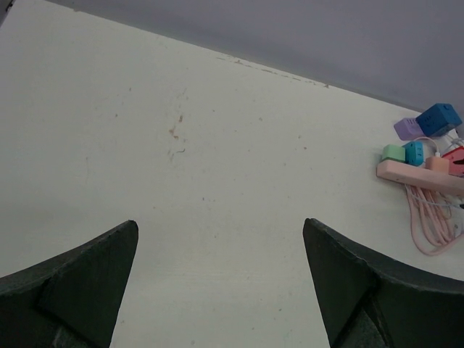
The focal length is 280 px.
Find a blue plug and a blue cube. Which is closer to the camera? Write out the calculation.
Blue plug: at (415, 148), depth ≈ 58.8 cm
Blue cube: at (440, 119), depth ≈ 66.7 cm
Depths: 58.8 < 66.7
Closer: blue plug
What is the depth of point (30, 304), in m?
0.069
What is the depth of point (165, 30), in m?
0.605
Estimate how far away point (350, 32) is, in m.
0.615
